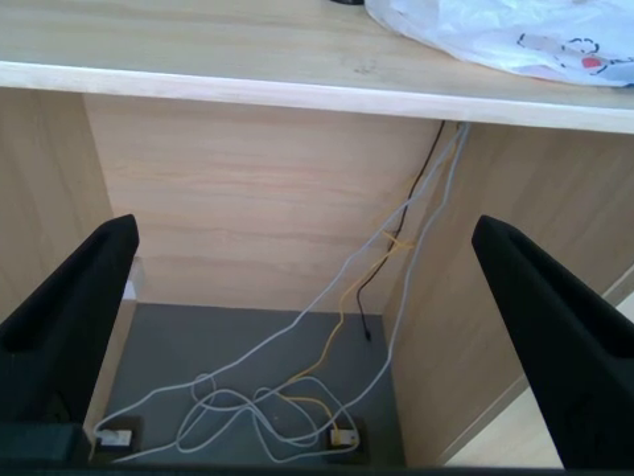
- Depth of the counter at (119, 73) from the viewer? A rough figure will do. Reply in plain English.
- The counter at (119, 73) sits about 11 in away.
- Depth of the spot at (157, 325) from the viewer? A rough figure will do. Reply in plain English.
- The spot at (157, 325) sits about 48 in away.
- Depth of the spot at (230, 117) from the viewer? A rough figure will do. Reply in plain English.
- The spot at (230, 117) sits about 34 in away.
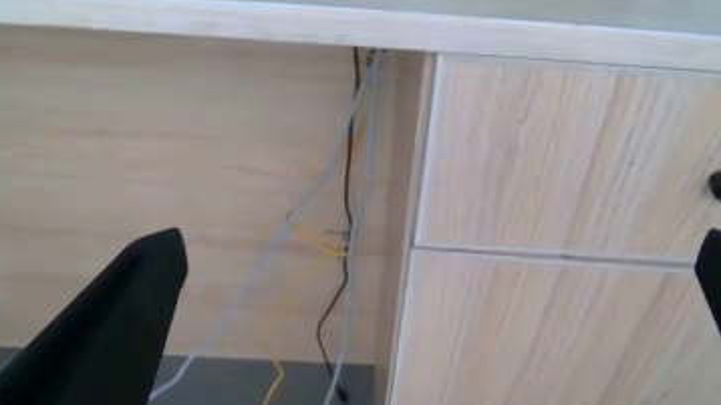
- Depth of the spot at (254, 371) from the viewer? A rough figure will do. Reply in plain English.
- The spot at (254, 371) sits about 51 in away.
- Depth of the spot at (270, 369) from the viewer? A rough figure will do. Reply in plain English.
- The spot at (270, 369) sits about 51 in away.
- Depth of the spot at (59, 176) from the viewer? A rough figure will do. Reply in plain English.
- The spot at (59, 176) sits about 41 in away.
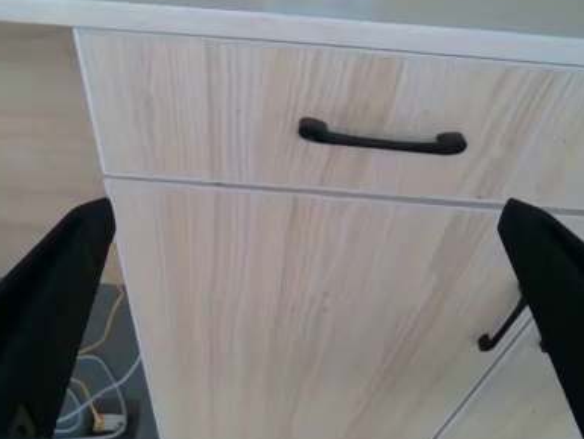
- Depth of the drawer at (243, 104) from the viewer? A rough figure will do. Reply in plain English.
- The drawer at (243, 104) sits about 15 in away.
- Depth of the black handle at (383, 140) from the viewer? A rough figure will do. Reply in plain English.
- The black handle at (383, 140) sits about 15 in away.
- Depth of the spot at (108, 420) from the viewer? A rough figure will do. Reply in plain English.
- The spot at (108, 420) sits about 43 in away.
